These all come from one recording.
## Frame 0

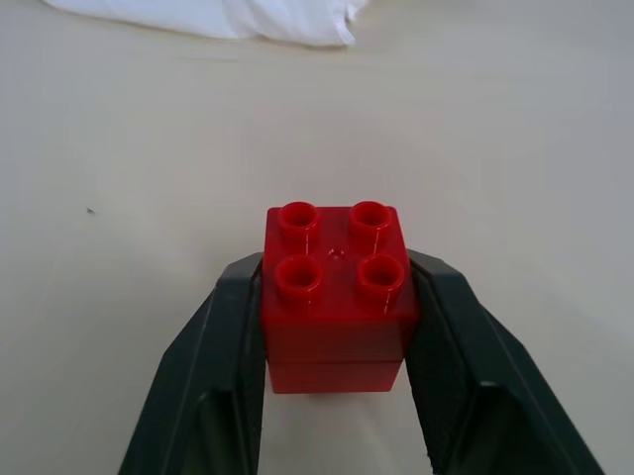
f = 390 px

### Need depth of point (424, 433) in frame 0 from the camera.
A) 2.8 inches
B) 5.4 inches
A)

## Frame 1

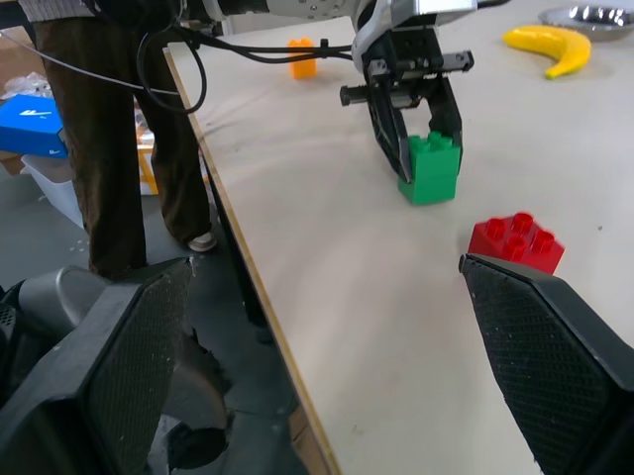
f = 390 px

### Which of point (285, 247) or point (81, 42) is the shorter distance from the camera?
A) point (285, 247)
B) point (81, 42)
A)

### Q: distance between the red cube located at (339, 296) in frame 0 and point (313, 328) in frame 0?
0.3 inches

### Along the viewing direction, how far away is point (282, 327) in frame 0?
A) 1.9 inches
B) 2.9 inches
B)

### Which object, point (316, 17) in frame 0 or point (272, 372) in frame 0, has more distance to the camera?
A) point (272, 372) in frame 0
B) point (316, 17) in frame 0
B)

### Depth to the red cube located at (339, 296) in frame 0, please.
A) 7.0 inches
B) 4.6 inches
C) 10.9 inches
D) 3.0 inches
D)

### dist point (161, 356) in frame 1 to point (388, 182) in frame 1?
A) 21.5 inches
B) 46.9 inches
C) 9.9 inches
C)

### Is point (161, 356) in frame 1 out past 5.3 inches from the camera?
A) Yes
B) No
B)

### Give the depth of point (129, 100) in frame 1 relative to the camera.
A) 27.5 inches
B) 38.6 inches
B)

